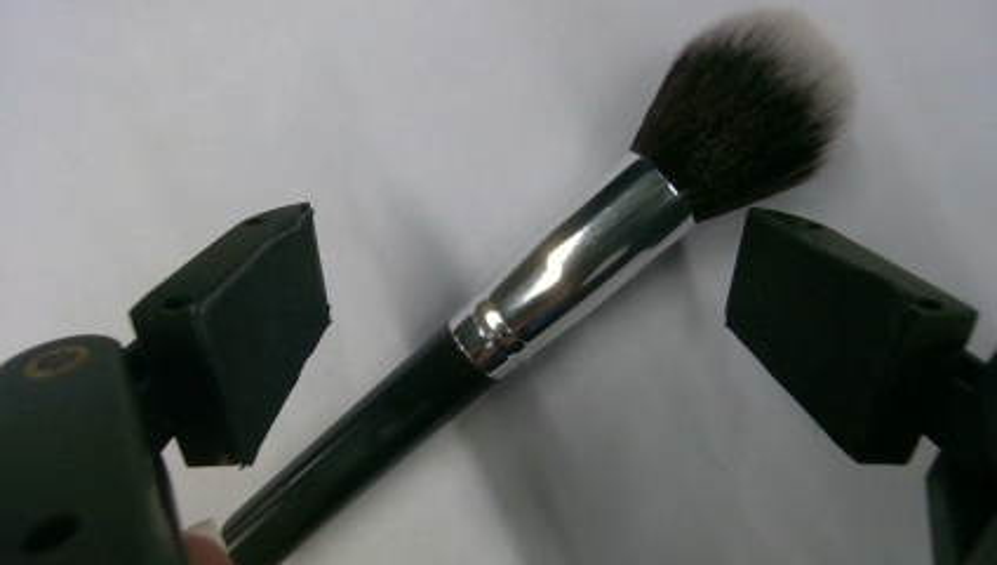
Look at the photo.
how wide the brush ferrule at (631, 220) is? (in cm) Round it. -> 2 centimetres
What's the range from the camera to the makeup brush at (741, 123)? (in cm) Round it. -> 9 centimetres
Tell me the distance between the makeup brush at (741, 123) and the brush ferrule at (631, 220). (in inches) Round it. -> 1 inch
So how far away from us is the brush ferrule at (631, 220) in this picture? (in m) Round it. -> 0.10 metres
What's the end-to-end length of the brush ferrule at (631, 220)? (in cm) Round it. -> 5 centimetres
